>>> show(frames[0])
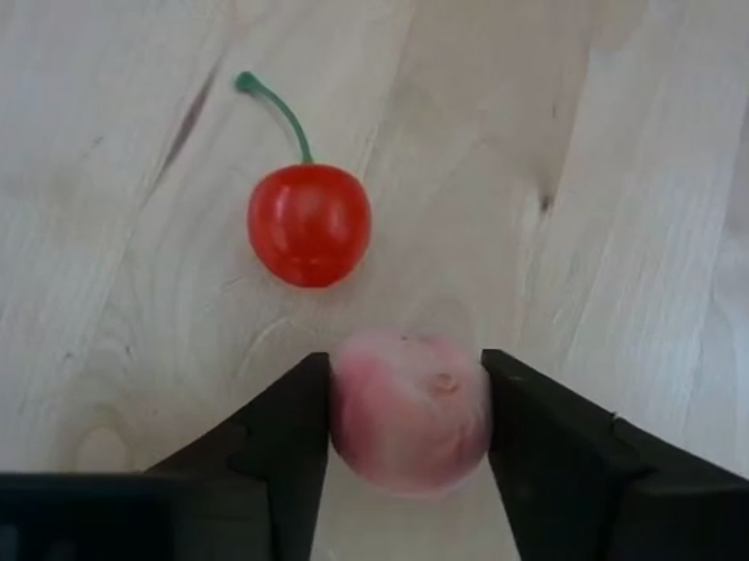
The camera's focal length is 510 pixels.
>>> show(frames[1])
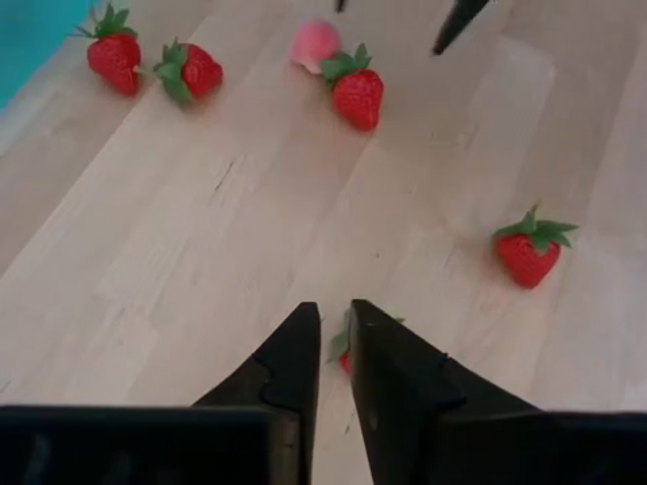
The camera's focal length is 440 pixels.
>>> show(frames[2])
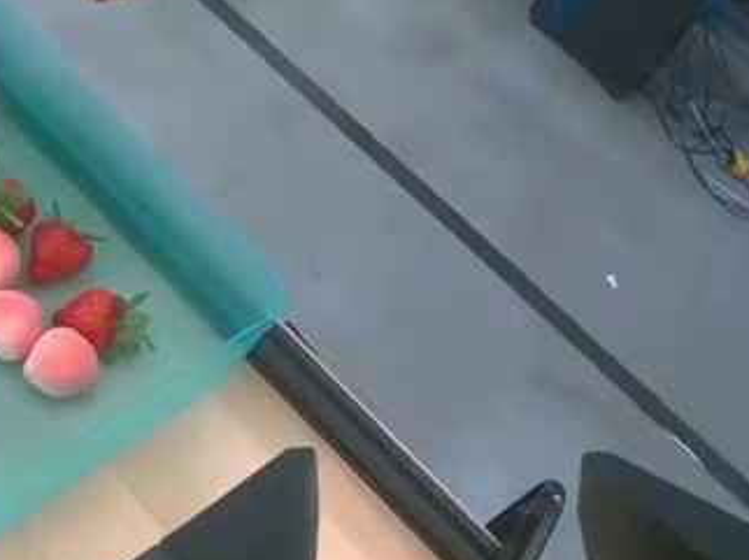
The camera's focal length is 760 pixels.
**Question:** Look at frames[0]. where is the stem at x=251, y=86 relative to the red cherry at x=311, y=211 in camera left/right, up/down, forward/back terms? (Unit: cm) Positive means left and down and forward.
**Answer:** 1.5, -3.2, 1.9

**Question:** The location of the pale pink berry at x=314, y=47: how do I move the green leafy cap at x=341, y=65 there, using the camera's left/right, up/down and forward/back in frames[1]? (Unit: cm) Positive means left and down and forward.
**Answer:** 1.7, -1.3, 0.5

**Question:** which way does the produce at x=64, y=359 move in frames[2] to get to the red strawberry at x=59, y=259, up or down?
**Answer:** up

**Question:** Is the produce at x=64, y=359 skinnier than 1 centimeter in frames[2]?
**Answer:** no

